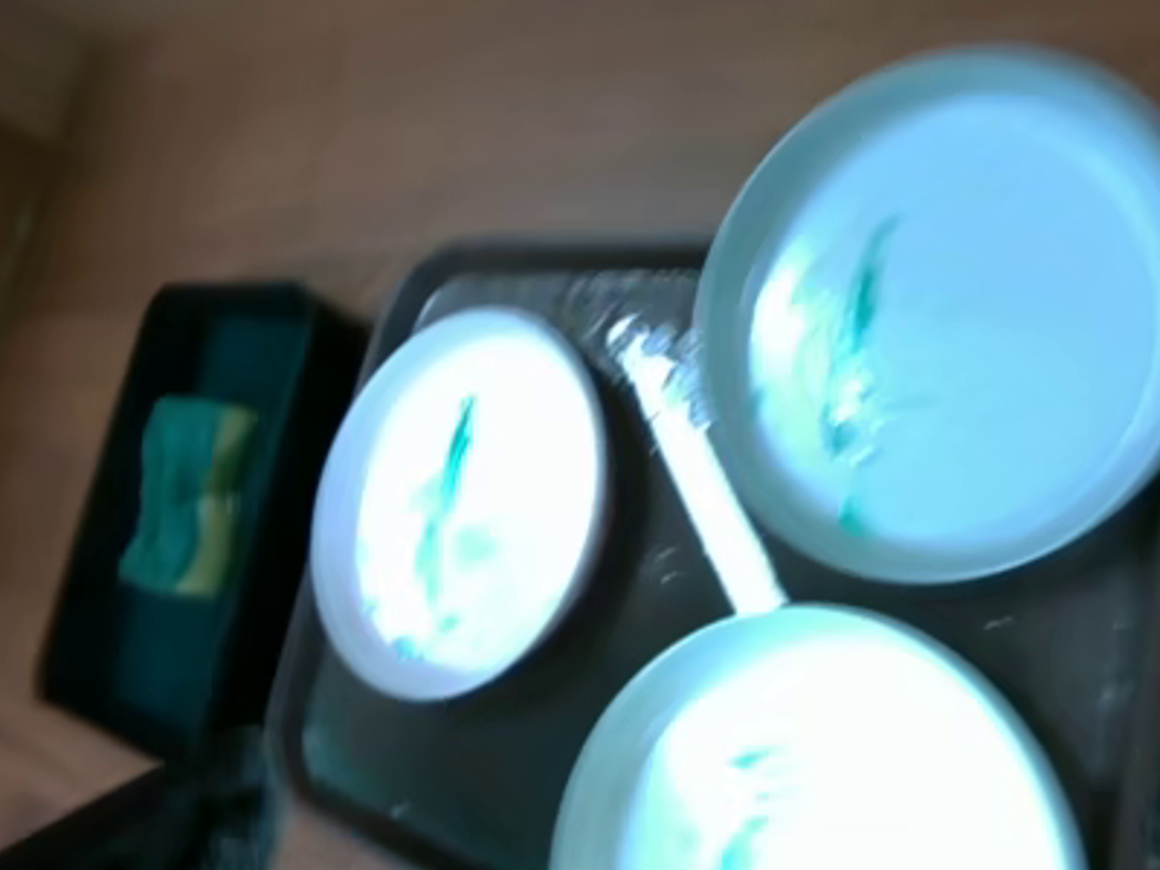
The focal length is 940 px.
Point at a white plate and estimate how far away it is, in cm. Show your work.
Location: (462, 494)
Endpoints: (397, 697), (525, 314)
Span in the image = sqrt((525 - 397)**2 + (697 - 314)**2) = 404 px
Physical span ~ 18.7 cm
Depth = focal length * physical span / span in the image = 940 * 18.7 / 404 = 43.5 cm
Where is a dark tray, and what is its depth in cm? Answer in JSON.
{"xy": [158, 662], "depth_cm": 56.1}
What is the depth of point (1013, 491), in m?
0.32
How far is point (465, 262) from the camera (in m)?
0.50
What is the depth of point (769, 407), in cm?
37.0
